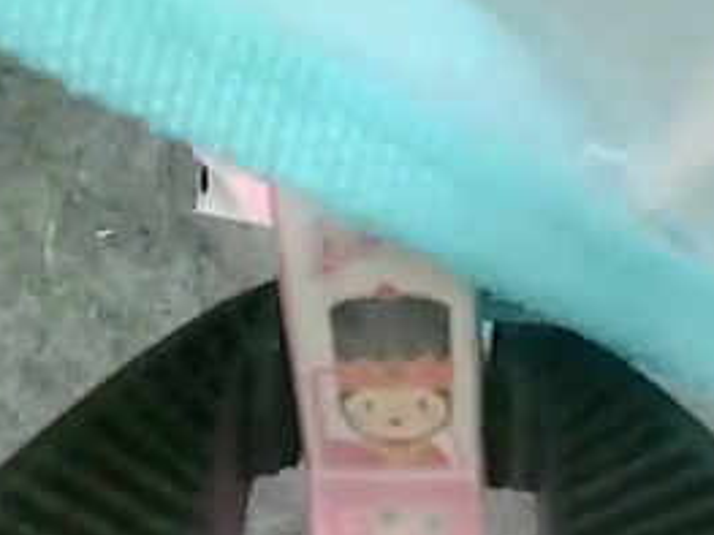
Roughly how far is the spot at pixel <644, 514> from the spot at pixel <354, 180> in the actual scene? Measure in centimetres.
4 cm
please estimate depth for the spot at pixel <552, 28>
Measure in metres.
0.19 m
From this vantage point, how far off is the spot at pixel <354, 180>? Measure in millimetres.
111 mm
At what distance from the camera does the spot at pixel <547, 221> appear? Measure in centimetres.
11 cm
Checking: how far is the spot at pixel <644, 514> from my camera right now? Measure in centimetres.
10 cm
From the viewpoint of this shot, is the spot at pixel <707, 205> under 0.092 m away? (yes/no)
no
